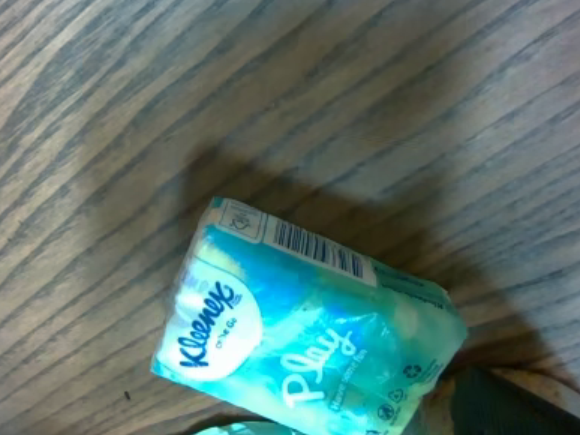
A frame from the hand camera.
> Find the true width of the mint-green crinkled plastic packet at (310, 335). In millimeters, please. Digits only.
53
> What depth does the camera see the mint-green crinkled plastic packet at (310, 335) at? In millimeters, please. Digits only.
127
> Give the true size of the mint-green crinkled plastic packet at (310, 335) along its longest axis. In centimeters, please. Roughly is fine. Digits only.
7
